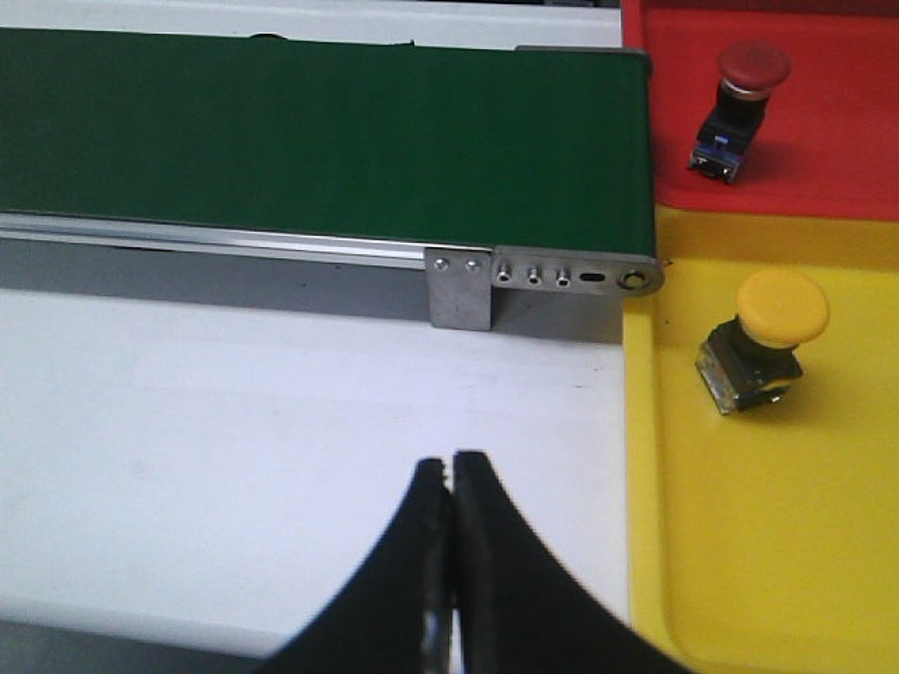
<question>In this camera frame, is the red tray seen at <822, 157> above or below where the gripper is pointing, i.e. should it move up or down?</question>
<answer>up</answer>
<question>What's the remaining forward stroke to the red button seen at <753, 66>, in cm? Leave out the unit.</question>
<answer>30.8</answer>
<question>For alignment with the red tray seen at <822, 157>, what lateral step should the arm take, in cm? Leave out the unit. Count right as positive.</question>
<answer>+23.6</answer>
<question>With respect to the gripper, is the red button seen at <753, 66> located on the left or on the right?</question>
<answer>right</answer>
<question>State the distance between the gripper fingertips and the yellow button seen at <781, 305>. I need it in cm. Leave out the unit.</question>
<answer>23.1</answer>
<question>image from the wrist: is it up or down to get on the red button seen at <753, 66></question>
<answer>up</answer>
